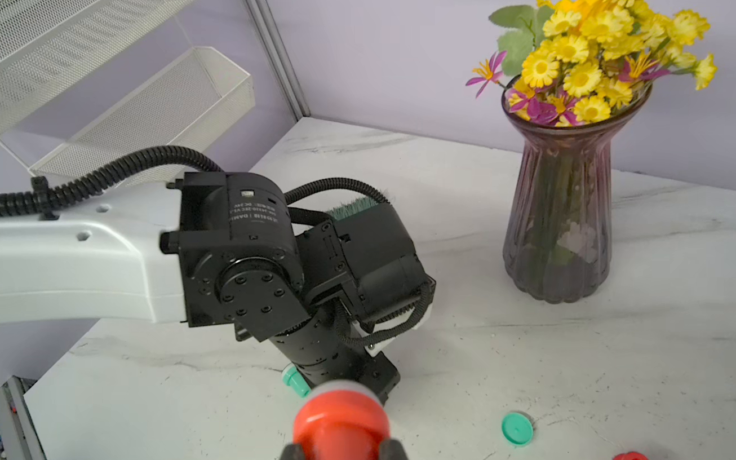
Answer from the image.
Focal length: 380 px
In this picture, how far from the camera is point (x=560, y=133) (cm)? 28.7 centimetres
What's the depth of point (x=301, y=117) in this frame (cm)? 88.7 centimetres
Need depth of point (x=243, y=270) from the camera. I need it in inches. 7.4 inches
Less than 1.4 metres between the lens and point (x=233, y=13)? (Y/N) Y
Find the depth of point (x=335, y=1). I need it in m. 0.640 metres
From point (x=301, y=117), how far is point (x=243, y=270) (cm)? 75.2 centimetres
